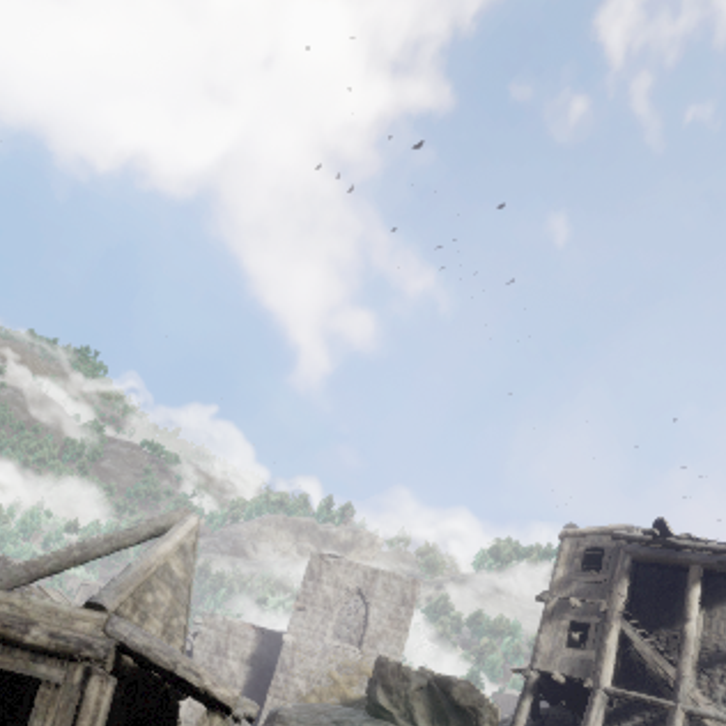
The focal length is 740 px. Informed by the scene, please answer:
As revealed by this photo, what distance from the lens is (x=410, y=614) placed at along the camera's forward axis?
36.1m

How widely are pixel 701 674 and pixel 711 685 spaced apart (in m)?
0.46

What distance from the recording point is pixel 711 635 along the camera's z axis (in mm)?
25076

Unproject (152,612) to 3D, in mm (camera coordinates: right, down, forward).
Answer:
(-4425, 5297, 14349)

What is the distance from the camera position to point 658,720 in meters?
24.0

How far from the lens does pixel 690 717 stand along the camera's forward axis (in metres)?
23.7

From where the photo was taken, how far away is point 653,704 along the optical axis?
22437 mm

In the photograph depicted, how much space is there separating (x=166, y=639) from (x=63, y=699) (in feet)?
19.5

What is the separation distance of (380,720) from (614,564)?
33.9ft

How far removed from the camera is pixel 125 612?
12.5 m

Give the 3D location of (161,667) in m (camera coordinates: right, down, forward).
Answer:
(-3.20, 4.87, 10.70)

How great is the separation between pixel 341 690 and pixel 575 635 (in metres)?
12.0

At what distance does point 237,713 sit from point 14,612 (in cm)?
429

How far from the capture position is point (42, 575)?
1390 centimetres

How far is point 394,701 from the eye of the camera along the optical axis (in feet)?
69.9

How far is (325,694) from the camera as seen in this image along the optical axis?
111ft

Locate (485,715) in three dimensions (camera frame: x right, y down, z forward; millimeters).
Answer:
(3619, 10546, 20448)
